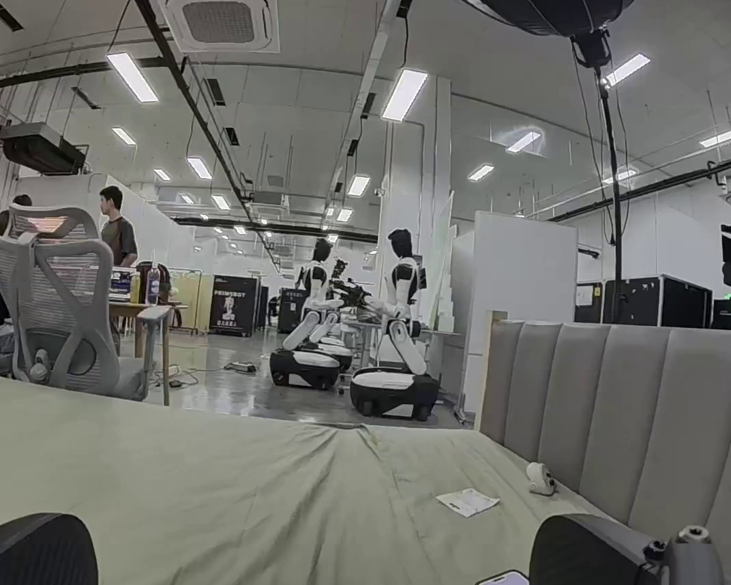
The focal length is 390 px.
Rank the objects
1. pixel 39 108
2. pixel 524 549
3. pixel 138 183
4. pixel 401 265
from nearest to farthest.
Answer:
pixel 524 549, pixel 401 265, pixel 39 108, pixel 138 183

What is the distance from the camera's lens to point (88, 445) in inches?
23.55

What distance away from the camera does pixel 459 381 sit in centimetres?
324.4

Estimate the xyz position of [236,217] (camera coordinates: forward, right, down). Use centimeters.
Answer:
(714.3, -246.1, -149.0)

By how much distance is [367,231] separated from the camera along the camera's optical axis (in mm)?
7122

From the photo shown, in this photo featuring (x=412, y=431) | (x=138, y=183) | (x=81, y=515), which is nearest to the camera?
(x=81, y=515)

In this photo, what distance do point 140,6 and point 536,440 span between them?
14.157 feet

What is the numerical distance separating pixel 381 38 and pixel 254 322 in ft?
16.207

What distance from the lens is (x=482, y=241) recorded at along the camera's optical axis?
124.81 inches

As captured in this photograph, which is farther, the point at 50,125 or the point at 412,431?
the point at 50,125

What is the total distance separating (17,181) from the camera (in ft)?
16.414

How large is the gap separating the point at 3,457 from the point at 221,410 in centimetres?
226.9

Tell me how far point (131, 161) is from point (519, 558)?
802.1 cm

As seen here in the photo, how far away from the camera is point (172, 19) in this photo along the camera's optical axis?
8.459 feet

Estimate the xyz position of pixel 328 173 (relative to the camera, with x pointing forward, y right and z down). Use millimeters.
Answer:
(7276, -678, -2303)

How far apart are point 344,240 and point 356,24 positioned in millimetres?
3784

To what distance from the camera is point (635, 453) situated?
545mm

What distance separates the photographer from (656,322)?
312.0cm

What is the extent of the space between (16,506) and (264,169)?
24.898 ft

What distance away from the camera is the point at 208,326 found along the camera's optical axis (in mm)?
6442

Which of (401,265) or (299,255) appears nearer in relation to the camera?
(401,265)

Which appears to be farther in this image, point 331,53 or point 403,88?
point 331,53

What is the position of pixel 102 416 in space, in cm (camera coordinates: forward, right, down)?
(77.6, -64.6, 30.0)
